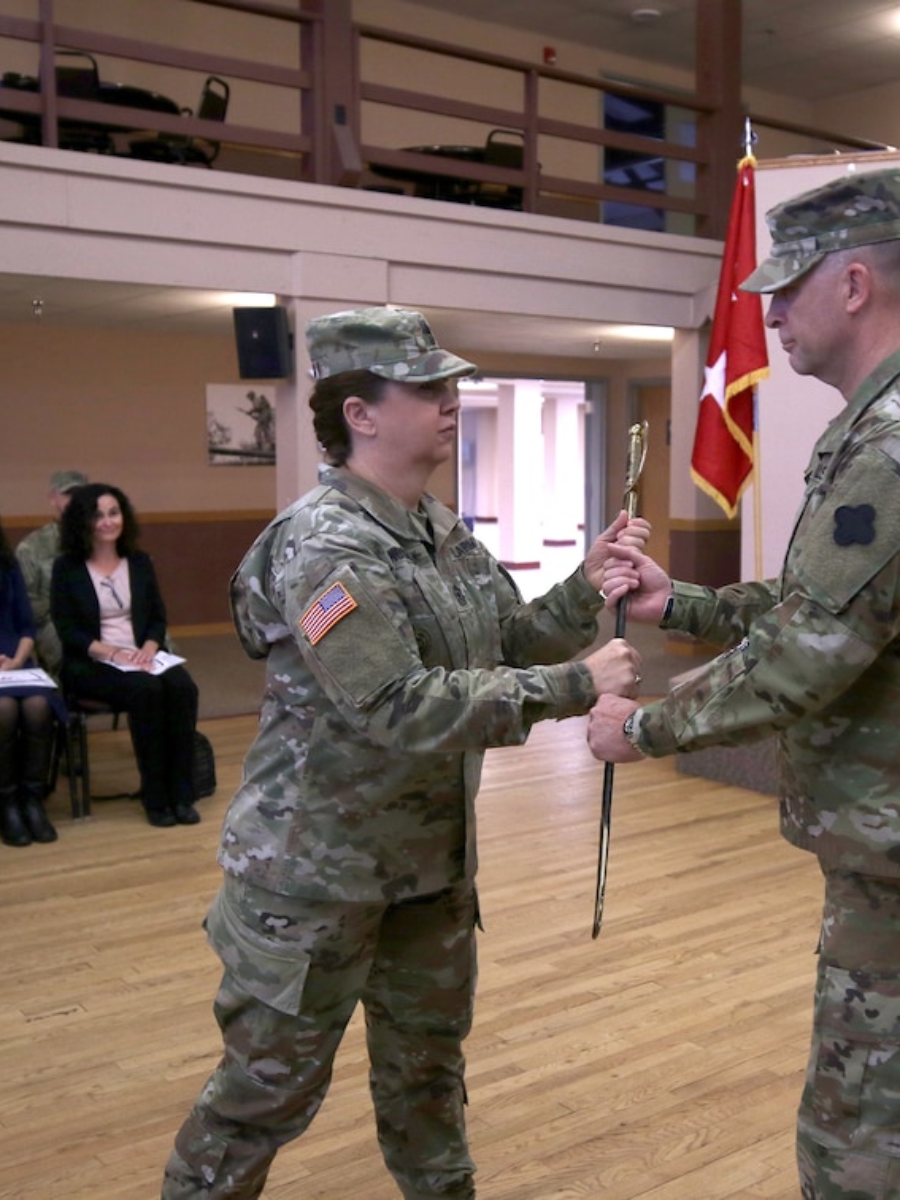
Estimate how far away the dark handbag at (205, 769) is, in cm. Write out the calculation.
Edges: (203, 732), (206, 798)
Actual size ≈ 27.9 cm
Size in the image = √((206 − 203)² + (798 − 732)²) = 66 px
Focal length ≈ 1310 px
Depth = focal length × actual size / size in the image = 1310 × 27.9 / 66 = 553.8 cm
